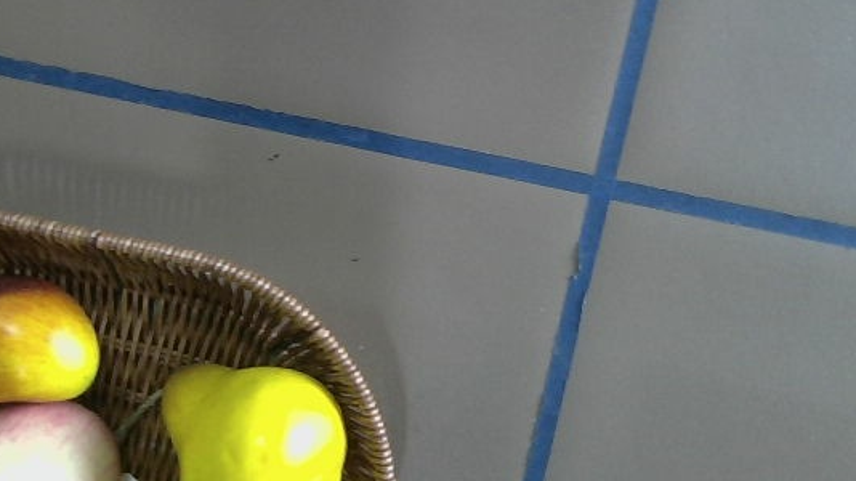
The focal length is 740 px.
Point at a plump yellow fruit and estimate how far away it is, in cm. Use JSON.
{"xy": [258, 432], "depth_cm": 30.3}
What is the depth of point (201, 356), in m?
0.369
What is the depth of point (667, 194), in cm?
35.4
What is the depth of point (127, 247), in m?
0.325
